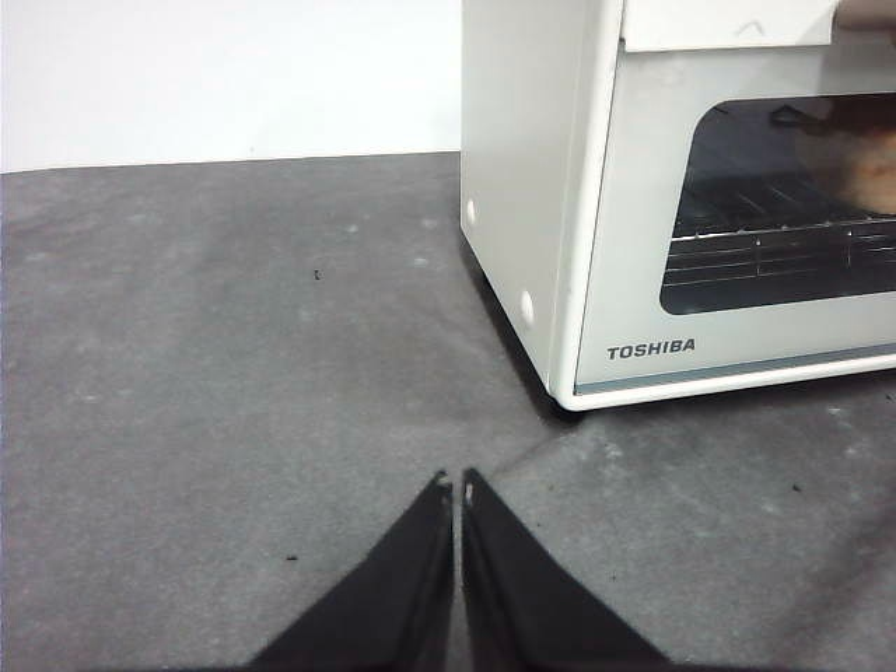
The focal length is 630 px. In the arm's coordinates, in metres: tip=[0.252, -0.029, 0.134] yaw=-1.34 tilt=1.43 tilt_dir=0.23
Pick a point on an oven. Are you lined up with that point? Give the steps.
Oven: pixel (679, 161)
Spot straight below the gripper: below the picture
Gap right in the picture ≈ 0.081 m
Gap up in the picture ≈ 0.130 m
Picture right, in the arm's axes = (cos(yaw), sin(yaw)) = (cos(-1.34), sin(-1.34)) = (0.229, -0.973)
Picture up, in the arm's axes = (-sin(yaw), cos(yaw)) = (0.973, 0.229)
Move = gap right × picture right + gap up × picture up = 0.081 × (0.229, -0.973) + 0.130 × (0.973, 0.229) = (0.145, -0.049) m
New position = tip + move = (0.252, -0.029) + (0.145, -0.049) = (0.397, -0.078) m
Distance to move = √(0.145² + (-0.049)²) = 0.153 m
Lined up (within 0.02 m)? 0.153 ≥ 0.02, so no
